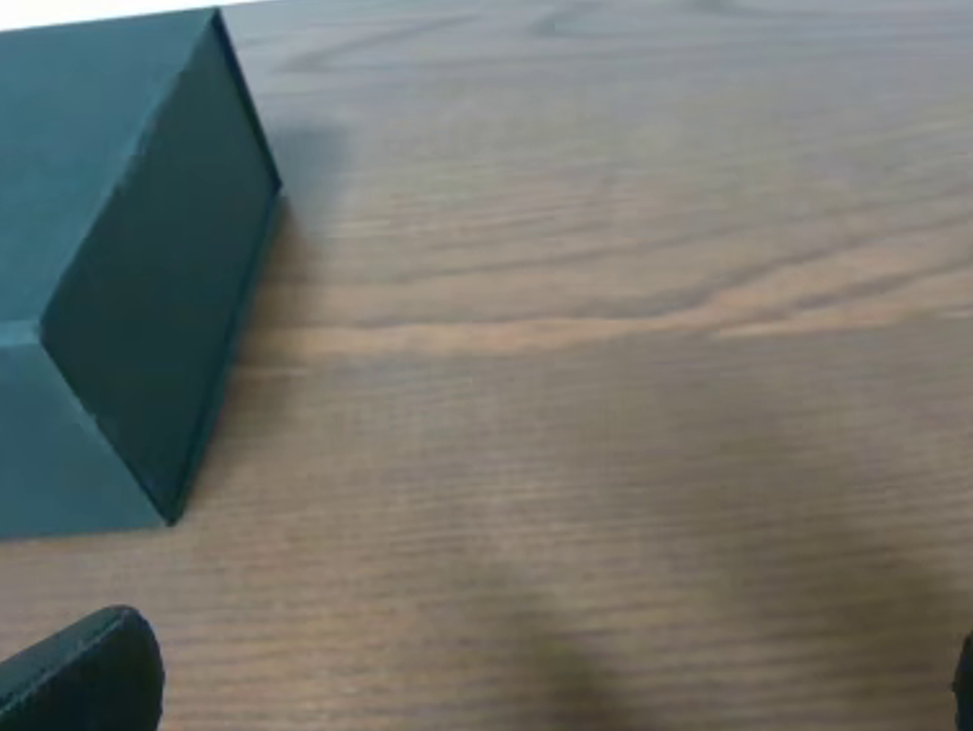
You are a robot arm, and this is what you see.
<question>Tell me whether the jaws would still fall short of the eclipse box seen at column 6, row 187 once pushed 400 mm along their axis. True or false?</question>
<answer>false</answer>
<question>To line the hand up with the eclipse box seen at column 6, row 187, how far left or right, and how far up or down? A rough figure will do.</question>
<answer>left by 157 mm and up by 19 mm</answer>
